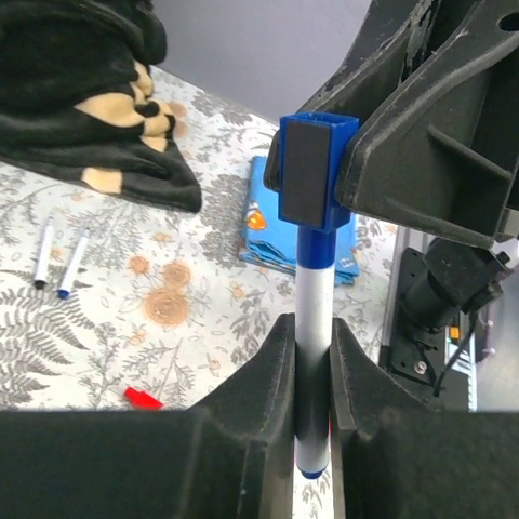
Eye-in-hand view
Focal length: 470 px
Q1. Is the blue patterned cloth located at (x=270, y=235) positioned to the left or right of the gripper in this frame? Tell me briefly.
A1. Left!

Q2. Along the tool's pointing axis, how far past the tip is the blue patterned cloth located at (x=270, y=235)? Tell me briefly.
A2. 29.4 centimeters.

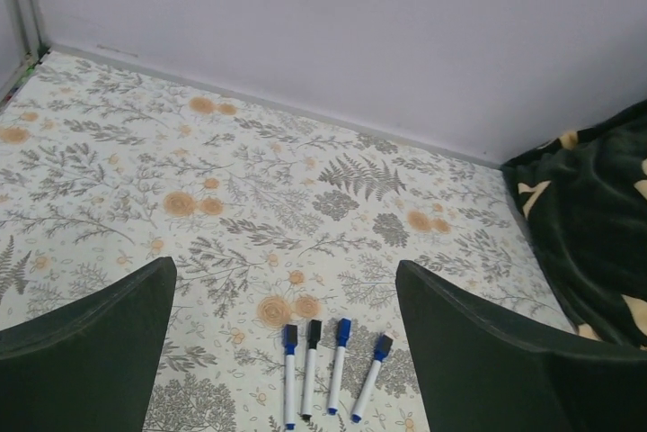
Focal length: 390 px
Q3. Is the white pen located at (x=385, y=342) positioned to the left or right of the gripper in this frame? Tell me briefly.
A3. Right!

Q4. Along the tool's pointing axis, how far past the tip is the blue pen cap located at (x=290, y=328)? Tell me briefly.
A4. 10.0 centimeters.

